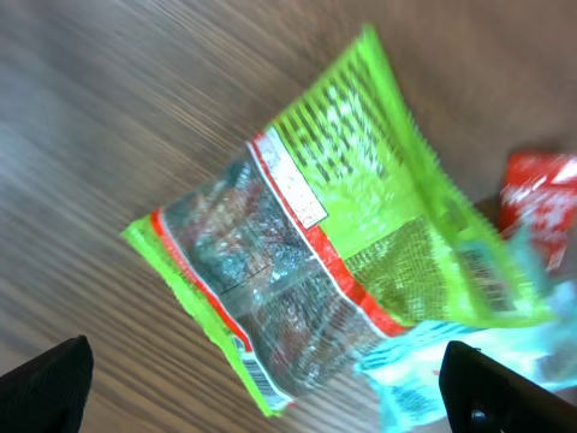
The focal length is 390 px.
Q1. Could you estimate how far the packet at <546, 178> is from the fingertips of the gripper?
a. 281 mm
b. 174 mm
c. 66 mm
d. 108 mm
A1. b

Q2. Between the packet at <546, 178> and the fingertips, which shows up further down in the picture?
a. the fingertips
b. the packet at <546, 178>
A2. a

